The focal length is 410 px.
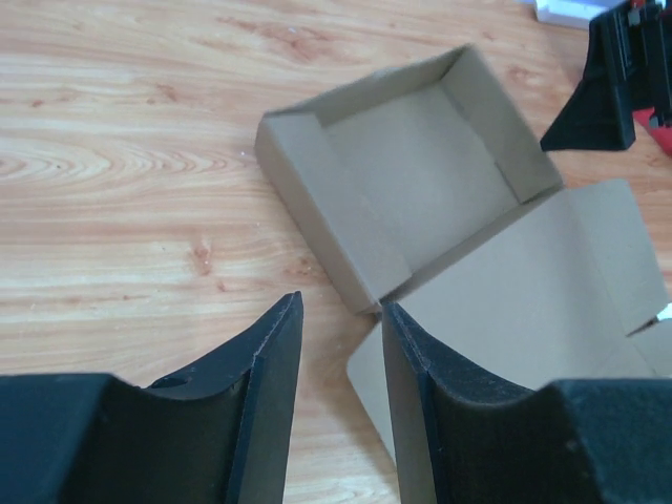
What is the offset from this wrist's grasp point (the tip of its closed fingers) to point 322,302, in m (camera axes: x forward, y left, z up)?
(0.226, 0.017, -0.024)

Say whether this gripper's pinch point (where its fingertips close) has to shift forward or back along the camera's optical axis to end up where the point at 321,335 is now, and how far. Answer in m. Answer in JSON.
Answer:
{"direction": "forward", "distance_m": 0.215}

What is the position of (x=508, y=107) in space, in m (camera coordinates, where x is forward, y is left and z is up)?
(0.452, -0.184, 0.164)

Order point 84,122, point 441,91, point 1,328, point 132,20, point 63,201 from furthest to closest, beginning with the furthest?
1. point 441,91
2. point 132,20
3. point 84,122
4. point 63,201
5. point 1,328

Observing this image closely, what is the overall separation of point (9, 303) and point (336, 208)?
26.4 centimetres

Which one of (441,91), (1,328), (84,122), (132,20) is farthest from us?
(441,91)

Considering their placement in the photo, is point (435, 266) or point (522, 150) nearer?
point (435, 266)

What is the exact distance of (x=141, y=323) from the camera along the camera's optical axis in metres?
0.33

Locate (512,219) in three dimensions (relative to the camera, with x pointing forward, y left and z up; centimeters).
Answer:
(41.5, -17.3, 3.6)

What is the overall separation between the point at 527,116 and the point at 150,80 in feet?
1.50

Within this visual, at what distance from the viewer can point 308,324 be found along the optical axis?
0.36 m

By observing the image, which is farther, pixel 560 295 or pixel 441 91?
pixel 441 91

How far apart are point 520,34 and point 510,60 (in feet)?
0.21

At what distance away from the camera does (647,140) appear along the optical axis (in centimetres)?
59.0

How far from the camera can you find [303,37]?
48.2 cm

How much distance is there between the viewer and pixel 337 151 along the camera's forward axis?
1.428ft

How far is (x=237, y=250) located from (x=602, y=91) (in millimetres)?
327

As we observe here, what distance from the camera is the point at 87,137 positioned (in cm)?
37.1

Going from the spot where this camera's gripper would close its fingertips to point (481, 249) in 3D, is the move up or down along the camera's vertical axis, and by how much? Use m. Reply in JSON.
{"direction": "up", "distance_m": 0.024}

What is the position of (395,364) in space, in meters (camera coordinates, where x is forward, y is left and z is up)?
(0.107, -0.014, -0.028)

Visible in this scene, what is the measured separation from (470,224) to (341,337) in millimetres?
196

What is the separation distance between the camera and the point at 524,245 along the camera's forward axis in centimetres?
39.6

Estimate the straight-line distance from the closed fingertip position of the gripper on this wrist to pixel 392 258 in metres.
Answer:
0.21

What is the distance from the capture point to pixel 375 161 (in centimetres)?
44.6

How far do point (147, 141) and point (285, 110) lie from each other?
0.14 m

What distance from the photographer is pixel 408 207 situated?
0.44 meters

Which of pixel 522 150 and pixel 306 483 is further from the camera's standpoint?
pixel 522 150
